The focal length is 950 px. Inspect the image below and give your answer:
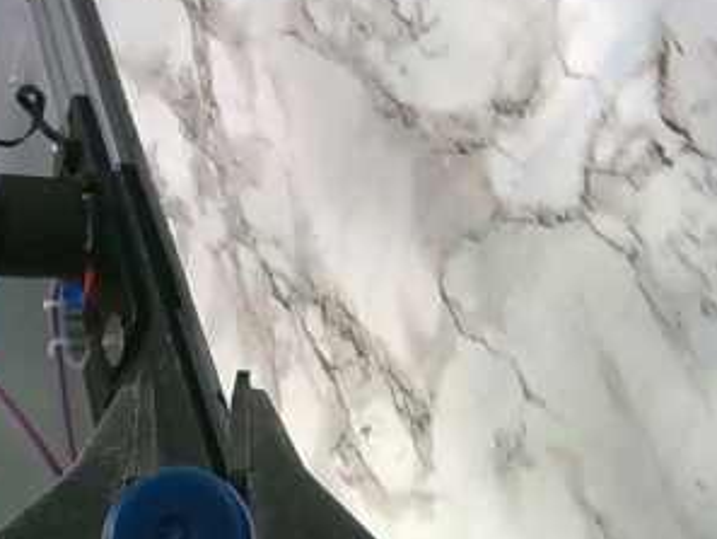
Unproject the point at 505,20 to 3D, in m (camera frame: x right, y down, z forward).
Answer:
(0.040, -0.069, 0.272)

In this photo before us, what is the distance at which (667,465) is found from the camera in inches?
8.74

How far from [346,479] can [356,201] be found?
3.83 inches

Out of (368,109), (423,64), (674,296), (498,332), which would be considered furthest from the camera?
(368,109)

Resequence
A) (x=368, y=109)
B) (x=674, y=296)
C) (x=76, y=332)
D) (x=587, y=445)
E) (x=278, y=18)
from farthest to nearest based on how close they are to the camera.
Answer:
1. (x=76, y=332)
2. (x=278, y=18)
3. (x=368, y=109)
4. (x=587, y=445)
5. (x=674, y=296)

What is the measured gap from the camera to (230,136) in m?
0.424

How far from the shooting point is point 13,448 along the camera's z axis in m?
0.759

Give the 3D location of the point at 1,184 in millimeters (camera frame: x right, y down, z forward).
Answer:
(-210, -50, 538)

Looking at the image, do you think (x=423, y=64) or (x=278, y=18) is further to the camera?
(x=278, y=18)

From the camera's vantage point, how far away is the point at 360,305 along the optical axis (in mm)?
330

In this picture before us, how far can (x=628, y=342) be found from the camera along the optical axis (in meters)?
0.232

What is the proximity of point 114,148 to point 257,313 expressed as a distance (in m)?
0.221

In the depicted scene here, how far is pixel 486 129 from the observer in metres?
0.278

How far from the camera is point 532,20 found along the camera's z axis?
0.861 ft

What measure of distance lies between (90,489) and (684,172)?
16.7 cm

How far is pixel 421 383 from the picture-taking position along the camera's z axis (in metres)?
0.299

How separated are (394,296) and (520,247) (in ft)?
0.198

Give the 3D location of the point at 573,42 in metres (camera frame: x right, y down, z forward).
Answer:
(0.054, -0.058, 0.250)

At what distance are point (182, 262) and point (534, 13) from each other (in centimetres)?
25.5

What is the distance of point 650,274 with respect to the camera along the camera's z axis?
228mm

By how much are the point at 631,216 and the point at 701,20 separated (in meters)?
0.046

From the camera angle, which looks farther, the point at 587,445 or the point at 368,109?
the point at 368,109

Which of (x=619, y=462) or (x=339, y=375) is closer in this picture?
(x=619, y=462)
